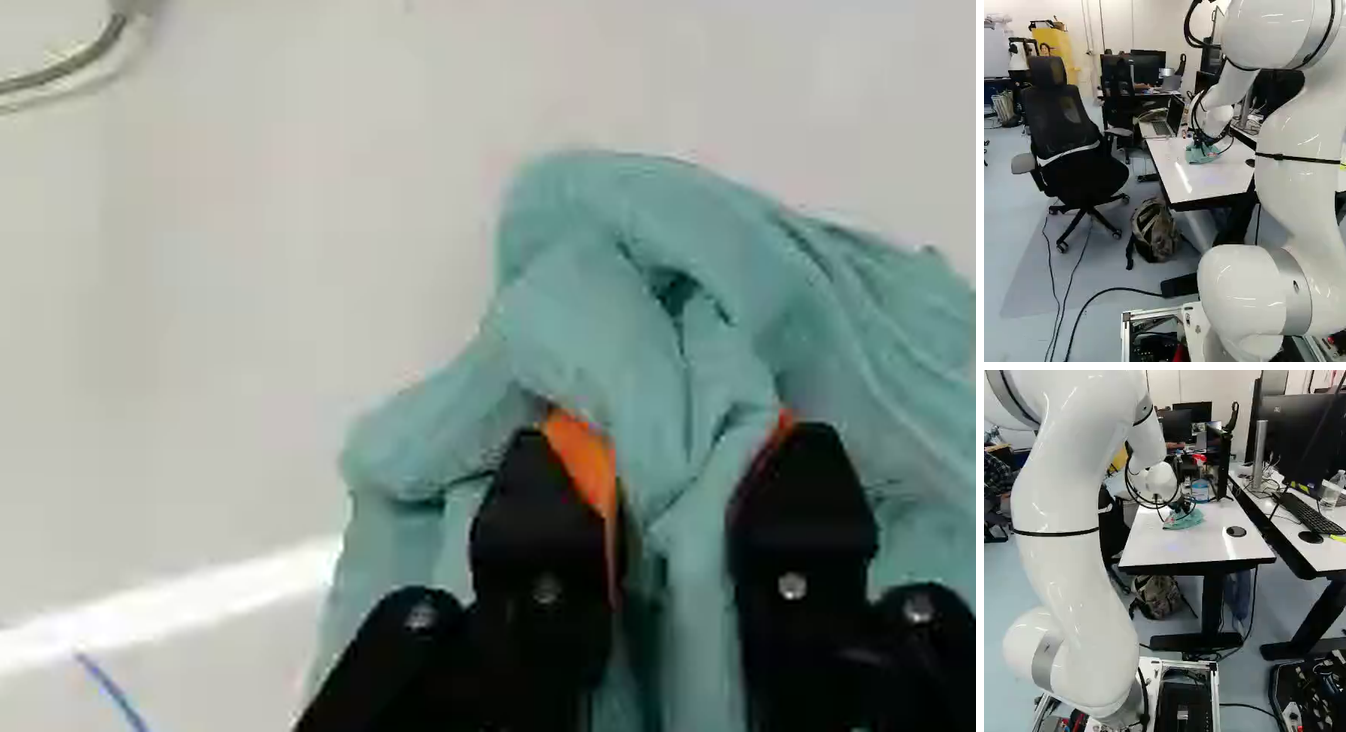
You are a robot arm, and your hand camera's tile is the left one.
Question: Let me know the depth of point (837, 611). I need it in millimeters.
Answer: 122

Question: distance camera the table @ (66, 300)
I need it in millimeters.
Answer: 267

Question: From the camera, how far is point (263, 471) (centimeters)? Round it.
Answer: 24

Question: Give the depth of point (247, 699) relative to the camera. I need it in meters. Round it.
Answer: 0.22

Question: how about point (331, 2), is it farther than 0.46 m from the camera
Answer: No

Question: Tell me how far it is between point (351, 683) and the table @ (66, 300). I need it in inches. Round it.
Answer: 7

